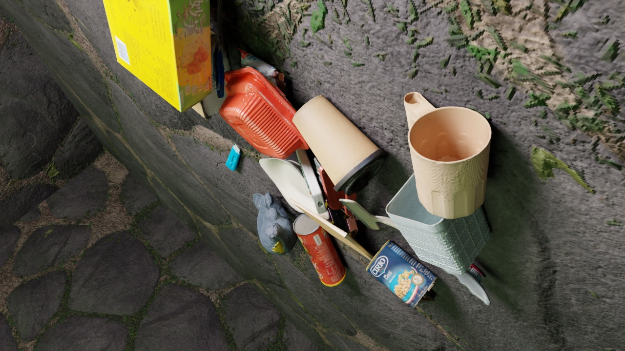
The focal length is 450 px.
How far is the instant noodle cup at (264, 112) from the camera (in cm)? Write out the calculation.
Edge pixels: (225, 72), (307, 149)
Actual size ~ 19.1 cm
Apparent size = sqrt((307 - 225)**2 + (149 - 72)**2) = 112 px
Distance = focal length * actual size / apparent size = 450 * 19.1 / 112 = 76.7 cm
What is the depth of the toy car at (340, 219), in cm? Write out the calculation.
Edge pixels: (327, 207), (358, 228)
Actual size ~ 7.5 cm
Apparent size = sqrt((358 - 327)**2 + (228 - 207)**2) = 37 px
Distance = focal length * actual size / apparent size = 450 * 7.5 / 37 = 91.2 cm
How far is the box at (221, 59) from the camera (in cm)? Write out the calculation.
Edge pixels: (220, 34), (201, 116)
Actual size ~ 15.4 cm
Apparent size = sqrt((220 - 201)**2 + (116 - 34)**2) = 84 px
Distance = focal length * actual size / apparent size = 450 * 15.4 / 84 = 82.5 cm
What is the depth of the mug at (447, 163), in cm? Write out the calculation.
Edge pixels: (419, 93), (432, 214)
Actual size ~ 14.2 cm
Apparent size = sqrt((432 - 419)**2 + (214 - 93)**2) = 122 px
Distance = focal length * actual size / apparent size = 450 * 14.2 / 122 = 52.4 cm
